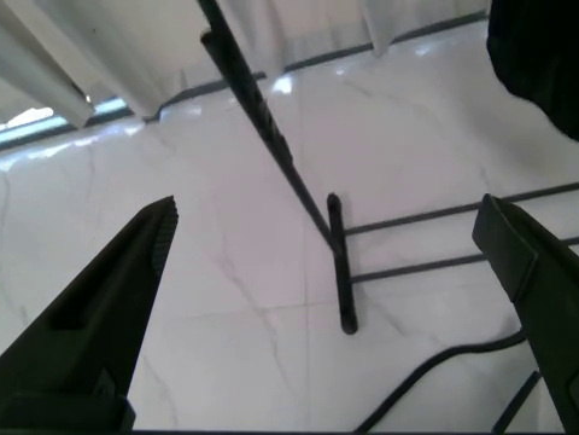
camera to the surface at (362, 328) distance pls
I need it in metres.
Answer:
0.959
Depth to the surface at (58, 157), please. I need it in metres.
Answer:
1.682
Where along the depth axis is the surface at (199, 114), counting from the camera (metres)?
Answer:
1.545
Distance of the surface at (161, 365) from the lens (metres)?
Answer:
1.075
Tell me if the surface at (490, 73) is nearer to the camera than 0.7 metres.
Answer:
no
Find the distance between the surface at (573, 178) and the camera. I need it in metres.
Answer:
0.971
